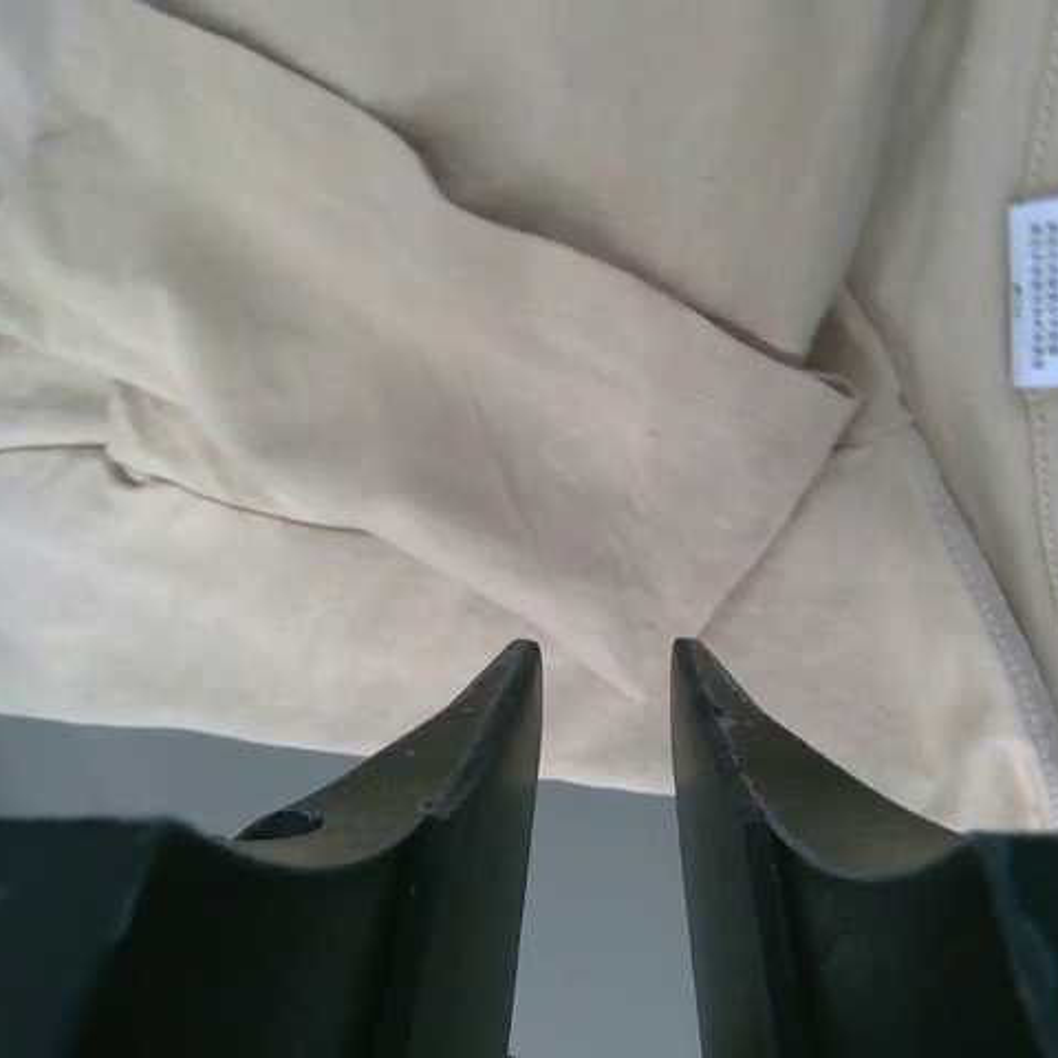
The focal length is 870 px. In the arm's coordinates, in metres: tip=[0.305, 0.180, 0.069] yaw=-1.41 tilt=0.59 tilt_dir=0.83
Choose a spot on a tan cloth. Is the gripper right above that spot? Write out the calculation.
Tan cloth: at (433, 287)
Spot straight below the gripper: (693, 544)
Gap right in the picture ≈ -0.060 m
Gap up in the picture ≈ 0.051 m
Picture right, in the arm's axes = (cos(yaw), sin(yaw)) = (cos(-1.41), sin(-1.41)) = (0.160, -0.987)
Picture up, in the arm's axes = (-sin(yaw), cos(yaw)) = (0.987, 0.160)
Move = gap right × picture right + gap up × picture up = -0.060 × (0.160, -0.987) + 0.051 × (0.987, 0.160) = (0.041, 0.067) m
Goal = tip + move = (0.305, 0.180) + (0.041, 0.067) = (0.346, 0.247) m
Length of the move = √(0.041² + 0.067²) = 0.079 m
Lined up (within 0.02 m)? 0.079 ≥ 0.02, so no
